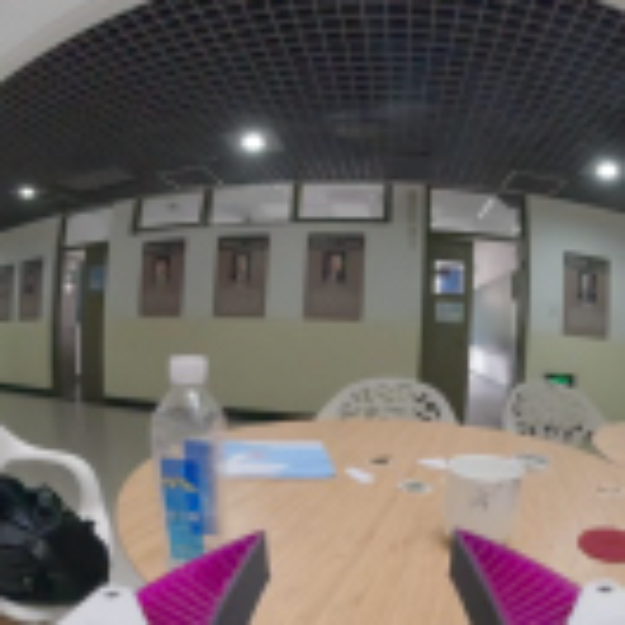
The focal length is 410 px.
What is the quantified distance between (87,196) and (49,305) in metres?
1.45

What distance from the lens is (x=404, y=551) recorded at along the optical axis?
38.9 cm

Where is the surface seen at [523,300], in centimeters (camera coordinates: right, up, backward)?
(219.9, 19.1, -398.8)

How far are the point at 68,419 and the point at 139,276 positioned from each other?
173.3cm

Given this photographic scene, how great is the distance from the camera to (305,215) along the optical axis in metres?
4.25

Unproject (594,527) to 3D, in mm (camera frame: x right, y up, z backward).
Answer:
(368, -271, -395)

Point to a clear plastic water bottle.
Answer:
(187, 461)

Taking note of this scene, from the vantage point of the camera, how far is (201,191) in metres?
4.38

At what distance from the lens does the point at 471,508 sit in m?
0.36

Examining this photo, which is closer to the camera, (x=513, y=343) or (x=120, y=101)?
(x=120, y=101)

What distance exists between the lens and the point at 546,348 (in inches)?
153.34

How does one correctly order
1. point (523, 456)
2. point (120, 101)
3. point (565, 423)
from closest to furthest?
1. point (523, 456)
2. point (565, 423)
3. point (120, 101)

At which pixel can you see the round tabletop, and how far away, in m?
[362, 565], 0.363 m

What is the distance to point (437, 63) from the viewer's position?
202.4 centimetres

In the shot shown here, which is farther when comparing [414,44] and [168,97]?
[168,97]

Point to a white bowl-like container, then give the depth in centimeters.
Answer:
(485, 494), 35.8 centimeters

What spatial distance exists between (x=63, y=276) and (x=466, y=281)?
4.74 m

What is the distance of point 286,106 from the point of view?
2693 mm

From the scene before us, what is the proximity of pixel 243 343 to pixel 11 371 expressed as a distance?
3.57m

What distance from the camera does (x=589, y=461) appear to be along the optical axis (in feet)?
2.23
